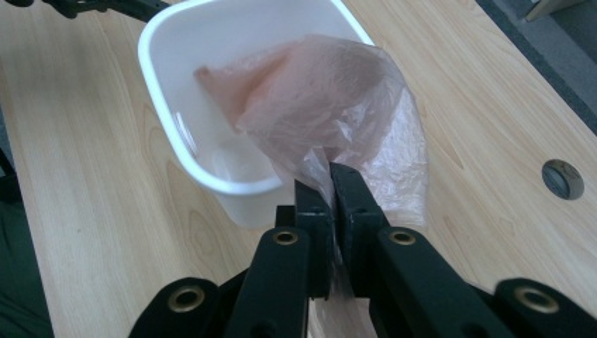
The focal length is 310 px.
depth excess of the small round dark grommet located at (562, 178) over the thin pink plastic bag located at (331, 106): 8.1 inches
farther object (the white plastic bin located at (176, 42) | pixel (317, 141)): the white plastic bin located at (176, 42)
farther from viewpoint pixel (200, 271) vs pixel (434, 41): pixel (434, 41)
pixel (179, 14) observed depth: 6.9 inches
camera distance difference pixel (62, 121) vs pixel (348, 169): 7.8 inches
